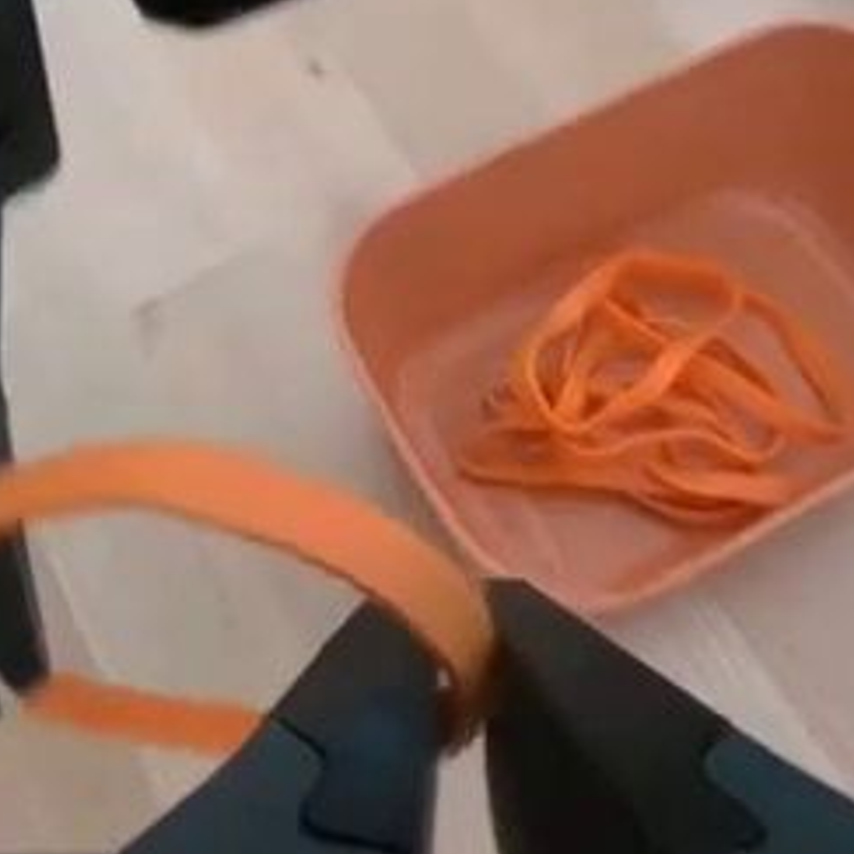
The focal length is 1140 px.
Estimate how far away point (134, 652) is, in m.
0.279
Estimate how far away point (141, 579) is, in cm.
28.6
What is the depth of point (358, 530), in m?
0.097
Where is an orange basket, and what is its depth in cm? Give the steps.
Location: (722, 316)
Opposite edges: (609, 103), (820, 502)
Size in the image = √((820 − 609)² + (502 − 103)²) = 451 px
Physical size ≈ 10.8 cm
Distance from the camera = focal length × physical size / size in the image = 1140 × 10.8 / 451 = 27.3 cm
